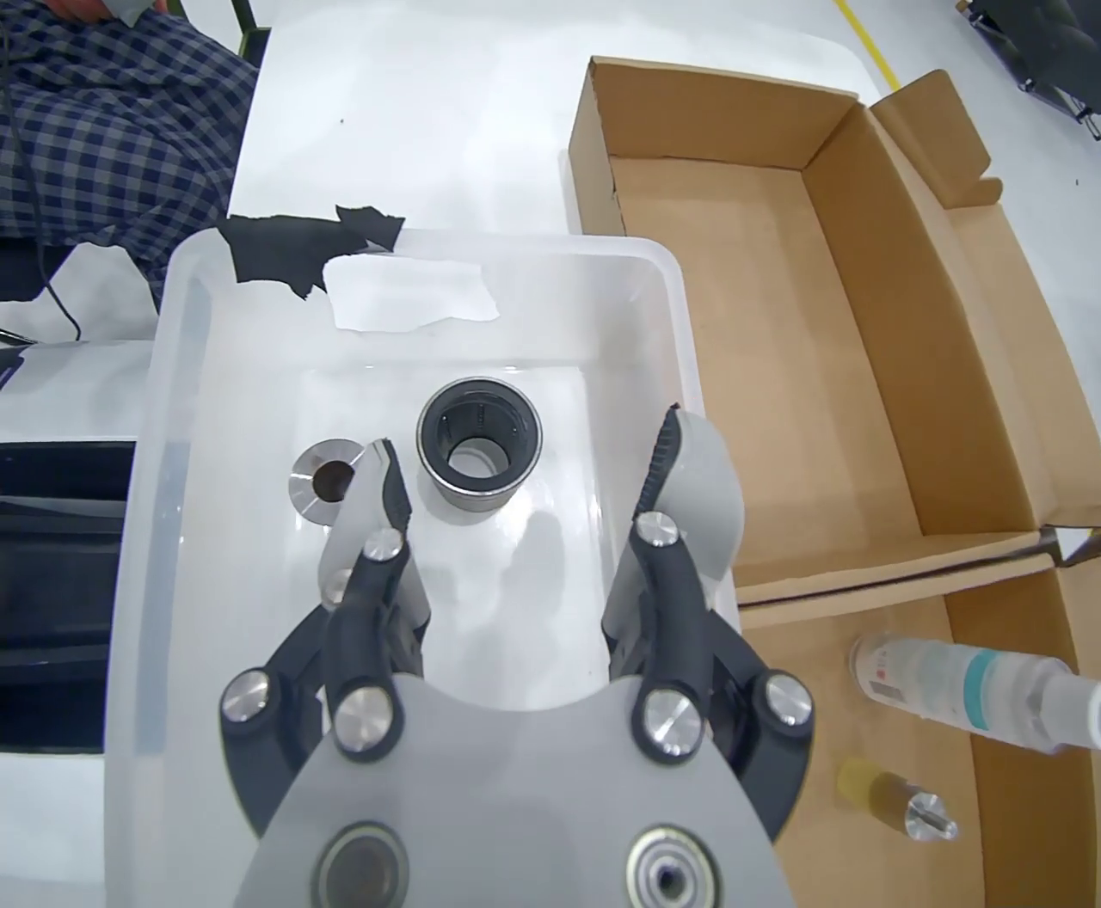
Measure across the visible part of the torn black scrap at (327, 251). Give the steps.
Real size ≈ 6.3 cm
Opposite edges: (233, 260), (394, 245)
Size in pixels = √((394 - 233)² + (260 - 245)²) = 162 px
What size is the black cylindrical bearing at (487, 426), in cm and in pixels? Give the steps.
Real size ≈ 5.2 cm
Opposite edges: (438, 486), (517, 390)
Size in pixels = √((517 - 438)² + (486 - 390)²) = 124 px
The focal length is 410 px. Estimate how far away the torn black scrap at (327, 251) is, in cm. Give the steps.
Depth = focal length × real size / size in pixels = 410 × 6.3 / 162 = 15.9 cm
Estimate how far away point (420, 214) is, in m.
0.278
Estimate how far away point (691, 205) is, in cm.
30.4
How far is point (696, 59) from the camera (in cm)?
36.1
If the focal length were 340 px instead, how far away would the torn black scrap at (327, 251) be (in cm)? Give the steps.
Depth = focal length × real size / size in pixels = 340 × 6.3 / 162 = 13.2 cm
